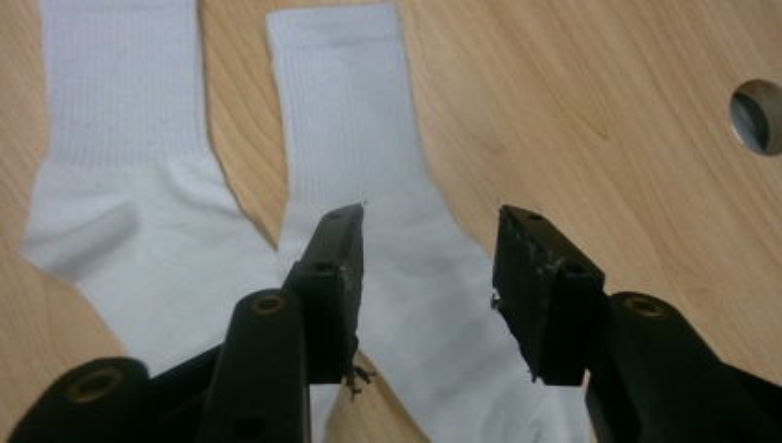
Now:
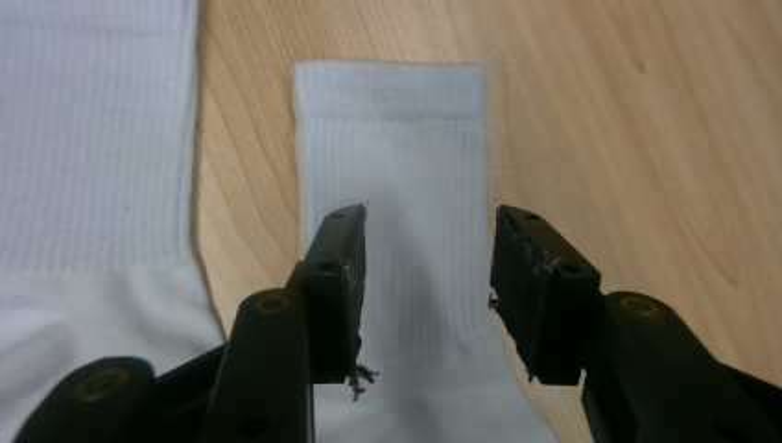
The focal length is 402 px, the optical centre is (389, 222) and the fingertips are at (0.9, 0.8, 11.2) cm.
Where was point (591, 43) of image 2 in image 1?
out of view
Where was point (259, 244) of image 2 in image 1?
[256, 140]
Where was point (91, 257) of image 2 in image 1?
[142, 156]
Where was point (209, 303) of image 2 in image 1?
[226, 183]
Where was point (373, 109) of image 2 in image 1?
[323, 40]
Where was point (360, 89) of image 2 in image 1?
[312, 26]
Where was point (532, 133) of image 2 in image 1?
[439, 47]
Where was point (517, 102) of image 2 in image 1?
[426, 28]
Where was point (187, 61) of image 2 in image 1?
[192, 22]
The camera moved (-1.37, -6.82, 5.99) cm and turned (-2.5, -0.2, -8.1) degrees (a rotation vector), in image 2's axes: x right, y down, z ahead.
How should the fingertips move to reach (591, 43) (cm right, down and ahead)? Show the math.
Match in image 1: out of view, so can't triangulate
Depth ~ 16.3 cm
Right of the camera = (x - centre x) * depth / focal length = (591 - 389) * 16.3 / 402 = 8.2 cm
Down from the camera = (y - centre y) * depth / focal length = (43 - 222) * 16.3 / 402 = -7.3 cm
Offset = (right, down, depth) - fingertips = (8.2, -7.3, 16.3) - (0.9, 0.8, 11.2) = (7.3, -8.1, 5.1) cm
Between the fingers? no
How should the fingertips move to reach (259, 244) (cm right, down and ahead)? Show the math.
Match in image 1: (256, 140)
Lens distortion: small
Without the rotation = (256, 140) rotated by (2.5, 0.2, 8.1) degrees = (270, 104)
Disparity in y = 104 - 244 = -140 px
Pixels from centre = 104 - 222 = -118 px
Depth = (focal length * move down - pixels from centre * move ahead) / disparity = (402 * (-6.82) - (-118) * 5.99) / (-140) = (-2741.64 - (-706.82)) / (-140) = -2034.82 / (-140) = 14.5 cm
Right of the camera = (x - centre x) * depth / focal length = (259 - 389) * 14.5 / 402 = -4.7 cm
Down from the camera = (y - centre y) * depth / focal length = (244 - 222) * 14.5 / 402 = 0.8 cm
Offset = (right, down, depth) - fingertips = (-4.7, 0.8, 14.5) - (0.9, 0.8, 11.2) = (-5.6, 0.0, 3.3) cm
Between the fingers? no
